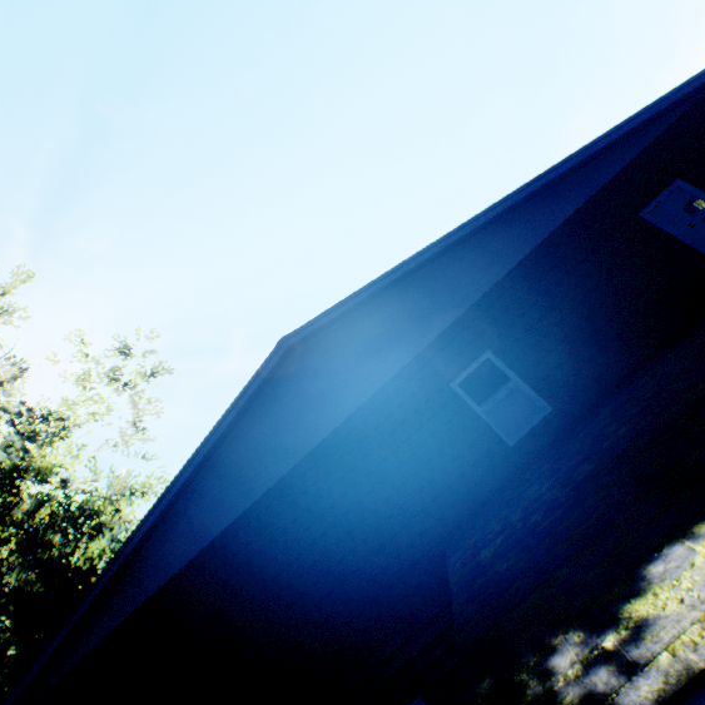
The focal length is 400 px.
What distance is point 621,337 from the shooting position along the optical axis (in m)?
7.32

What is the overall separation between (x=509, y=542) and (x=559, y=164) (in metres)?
7.20

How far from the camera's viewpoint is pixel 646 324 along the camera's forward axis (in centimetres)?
726

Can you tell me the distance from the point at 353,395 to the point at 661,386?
17.3 feet

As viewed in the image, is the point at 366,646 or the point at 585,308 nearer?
the point at 366,646

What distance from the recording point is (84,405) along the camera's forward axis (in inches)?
781

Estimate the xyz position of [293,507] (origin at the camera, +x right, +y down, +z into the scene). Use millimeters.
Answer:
(-1204, 3196, 8302)

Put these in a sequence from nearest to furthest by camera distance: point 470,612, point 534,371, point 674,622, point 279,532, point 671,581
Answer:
point 674,622 → point 671,581 → point 470,612 → point 534,371 → point 279,532

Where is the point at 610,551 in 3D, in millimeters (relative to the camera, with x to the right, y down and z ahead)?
(2226, 1714, 3460)

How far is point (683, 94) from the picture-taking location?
25.5 feet

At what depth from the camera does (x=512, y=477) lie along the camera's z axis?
7217mm

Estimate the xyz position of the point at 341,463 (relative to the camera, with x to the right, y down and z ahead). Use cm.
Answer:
(-22, 228, 825)

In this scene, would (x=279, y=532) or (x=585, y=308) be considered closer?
(x=585, y=308)

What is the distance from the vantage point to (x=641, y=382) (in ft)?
21.2

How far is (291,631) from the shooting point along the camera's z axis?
7.62m

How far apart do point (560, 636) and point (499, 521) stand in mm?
3148

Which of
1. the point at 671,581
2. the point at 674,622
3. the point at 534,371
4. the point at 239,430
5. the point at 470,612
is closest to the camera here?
the point at 674,622

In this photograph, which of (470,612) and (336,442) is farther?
(336,442)

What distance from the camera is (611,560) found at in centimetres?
335

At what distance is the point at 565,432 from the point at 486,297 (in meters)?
3.01

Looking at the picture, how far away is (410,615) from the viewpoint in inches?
279

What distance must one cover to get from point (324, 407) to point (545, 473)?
4420 millimetres

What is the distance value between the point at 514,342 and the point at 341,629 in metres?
6.27
